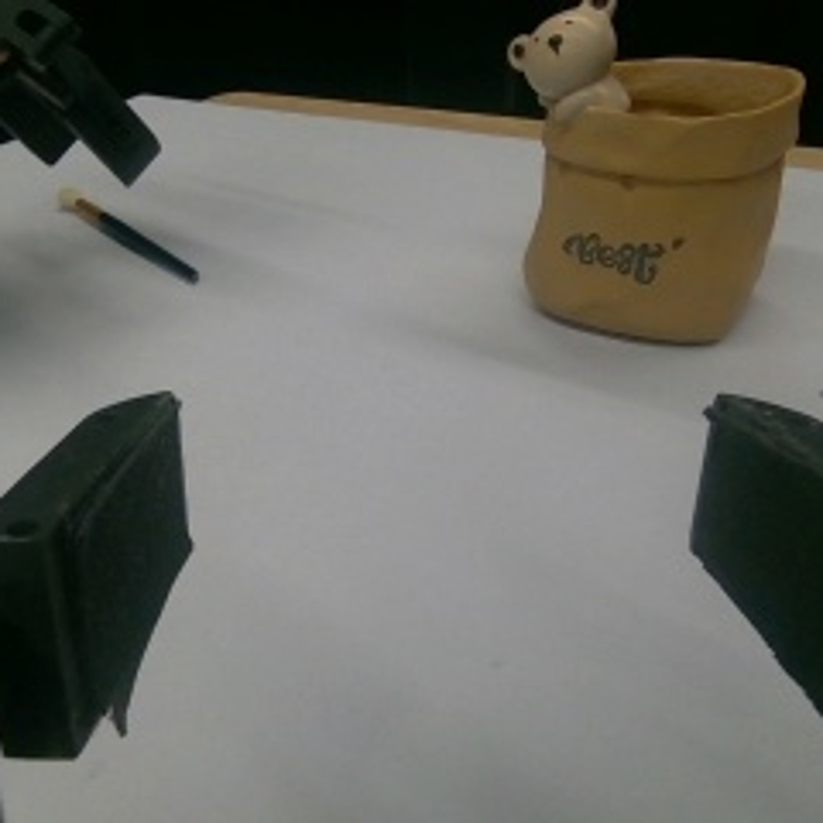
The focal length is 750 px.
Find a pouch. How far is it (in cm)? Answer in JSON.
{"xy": [653, 193], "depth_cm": 22.5}
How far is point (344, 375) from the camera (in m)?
0.264
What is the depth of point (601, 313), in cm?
25.5
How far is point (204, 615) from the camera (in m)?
0.185
